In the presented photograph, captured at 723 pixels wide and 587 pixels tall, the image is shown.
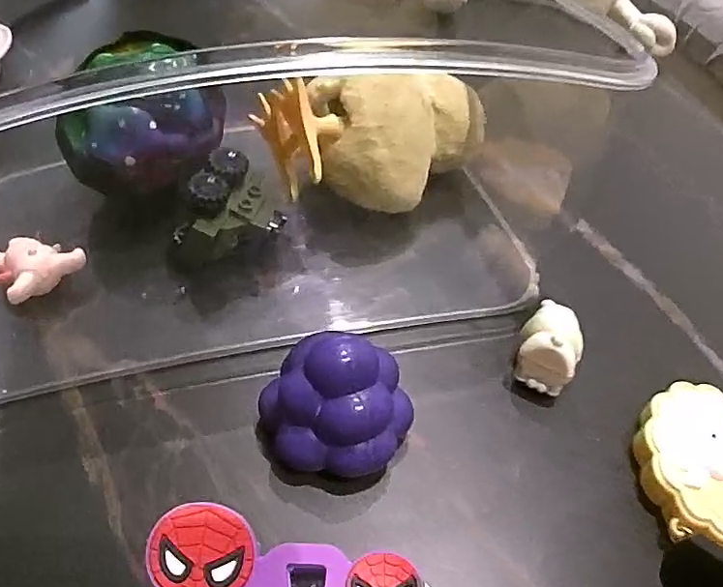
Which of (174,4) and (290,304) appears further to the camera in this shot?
(174,4)

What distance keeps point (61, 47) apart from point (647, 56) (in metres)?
0.378

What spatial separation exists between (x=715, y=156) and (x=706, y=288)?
165mm

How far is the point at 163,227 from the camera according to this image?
143 mm

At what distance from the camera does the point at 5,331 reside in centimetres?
15.1

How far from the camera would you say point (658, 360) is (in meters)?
0.204

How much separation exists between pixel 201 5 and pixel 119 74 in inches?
14.92

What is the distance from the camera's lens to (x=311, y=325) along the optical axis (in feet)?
0.617

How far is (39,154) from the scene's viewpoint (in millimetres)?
114

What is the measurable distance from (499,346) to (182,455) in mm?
108

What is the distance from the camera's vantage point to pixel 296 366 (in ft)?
0.507

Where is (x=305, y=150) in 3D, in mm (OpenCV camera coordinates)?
(-12, -34, 139)

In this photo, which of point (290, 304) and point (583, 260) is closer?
point (290, 304)

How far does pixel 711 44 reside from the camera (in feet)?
2.535

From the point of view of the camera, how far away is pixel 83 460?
0.152m

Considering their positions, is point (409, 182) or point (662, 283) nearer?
point (409, 182)

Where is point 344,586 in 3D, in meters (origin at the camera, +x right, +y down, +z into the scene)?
(-0.003, 0.055, 0.103)

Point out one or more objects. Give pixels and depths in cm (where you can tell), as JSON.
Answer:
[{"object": "clear plastic bin", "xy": [225, 321]}, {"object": "scalloped yellow cookie keychain", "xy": [707, 470], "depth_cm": 15.8}, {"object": "green toy truck", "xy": [227, 214], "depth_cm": 14.7}, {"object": "dark glittery ball", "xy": [140, 132], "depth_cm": 12.0}, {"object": "small cream figurine", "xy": [550, 350], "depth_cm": 17.6}, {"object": "yellow plush", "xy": [398, 132]}]
